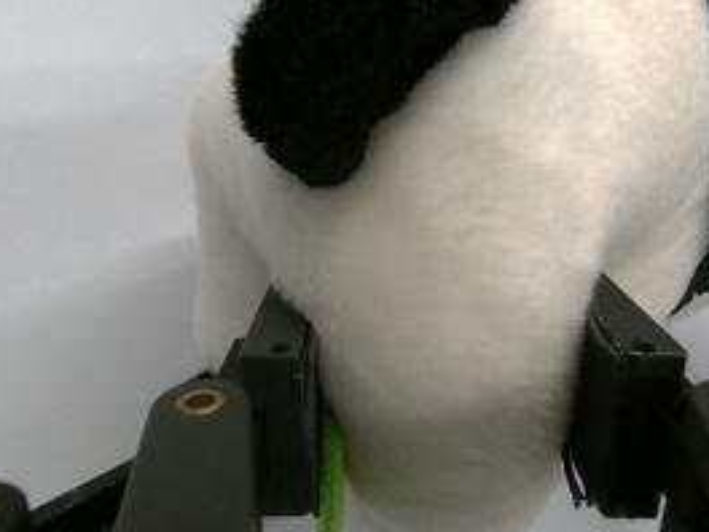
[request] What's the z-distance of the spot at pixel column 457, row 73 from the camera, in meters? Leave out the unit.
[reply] 0.091
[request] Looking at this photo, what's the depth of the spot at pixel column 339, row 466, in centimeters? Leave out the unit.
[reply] 9.0
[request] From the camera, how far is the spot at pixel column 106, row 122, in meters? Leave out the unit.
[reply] 0.192
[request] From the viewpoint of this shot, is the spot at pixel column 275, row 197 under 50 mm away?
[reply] Nope.
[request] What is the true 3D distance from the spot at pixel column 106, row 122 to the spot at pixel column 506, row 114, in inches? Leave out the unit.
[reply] 5.8
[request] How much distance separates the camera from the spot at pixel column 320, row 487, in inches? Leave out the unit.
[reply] 3.4
